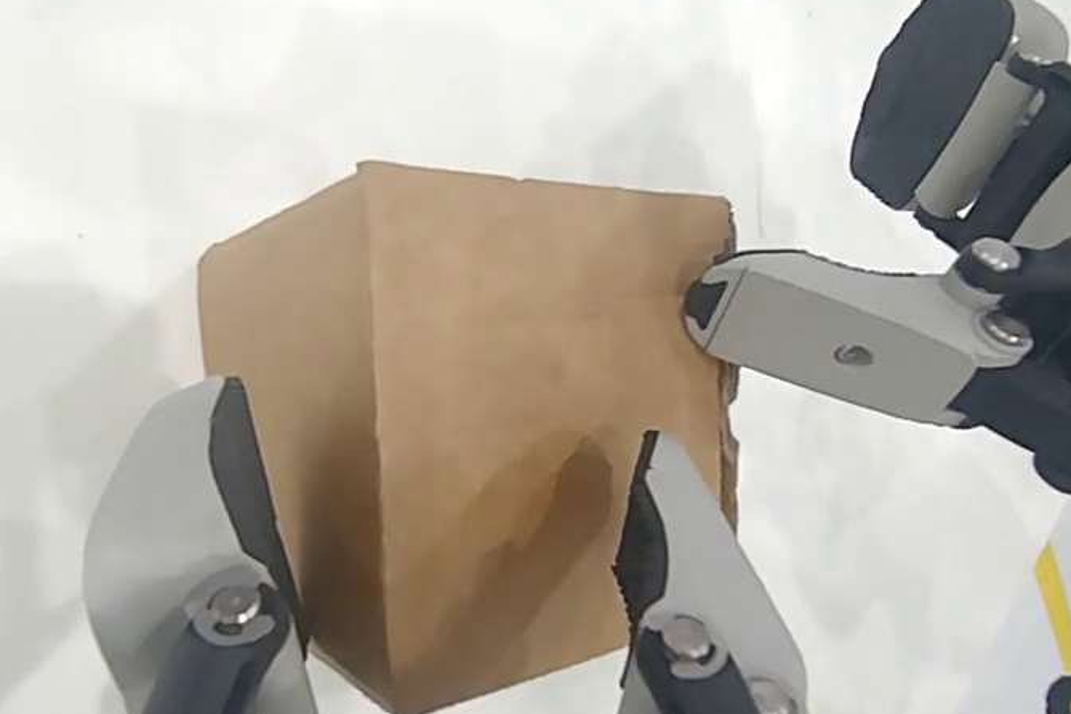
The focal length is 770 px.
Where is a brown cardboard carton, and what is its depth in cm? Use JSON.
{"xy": [457, 357], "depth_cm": 11.4}
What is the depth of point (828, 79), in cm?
28.8
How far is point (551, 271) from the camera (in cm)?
12.3
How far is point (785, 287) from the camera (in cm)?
13.2
